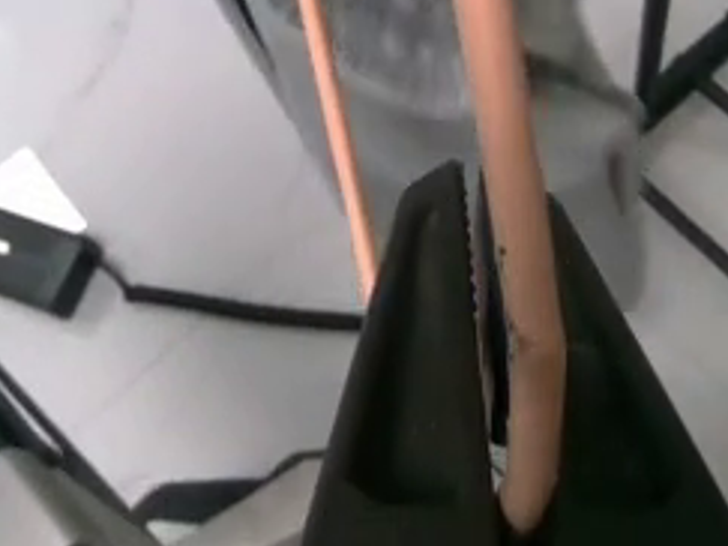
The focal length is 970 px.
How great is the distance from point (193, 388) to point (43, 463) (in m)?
0.700

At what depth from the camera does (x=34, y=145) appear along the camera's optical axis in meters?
1.239

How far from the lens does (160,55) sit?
1.260m

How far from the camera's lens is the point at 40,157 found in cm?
123.0

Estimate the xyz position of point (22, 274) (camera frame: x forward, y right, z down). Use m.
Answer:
(1.117, -0.391, 0.001)

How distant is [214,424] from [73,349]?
197 millimetres

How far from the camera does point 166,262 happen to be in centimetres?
115.7

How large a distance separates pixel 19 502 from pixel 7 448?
0.081 feet

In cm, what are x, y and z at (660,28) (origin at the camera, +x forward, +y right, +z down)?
(94.6, 29.8, -24.5)

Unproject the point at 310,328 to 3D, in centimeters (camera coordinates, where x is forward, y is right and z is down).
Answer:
(110.5, -6.0, 6.2)

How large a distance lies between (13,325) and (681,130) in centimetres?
81.8

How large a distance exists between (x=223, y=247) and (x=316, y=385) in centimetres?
20.6

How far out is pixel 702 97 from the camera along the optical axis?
111.9 centimetres

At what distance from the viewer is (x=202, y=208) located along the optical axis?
1176 millimetres

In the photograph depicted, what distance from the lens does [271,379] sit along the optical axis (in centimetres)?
108.9

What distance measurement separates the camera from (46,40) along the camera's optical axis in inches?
50.92

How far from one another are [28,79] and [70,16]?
10.6cm

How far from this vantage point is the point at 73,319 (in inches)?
45.06
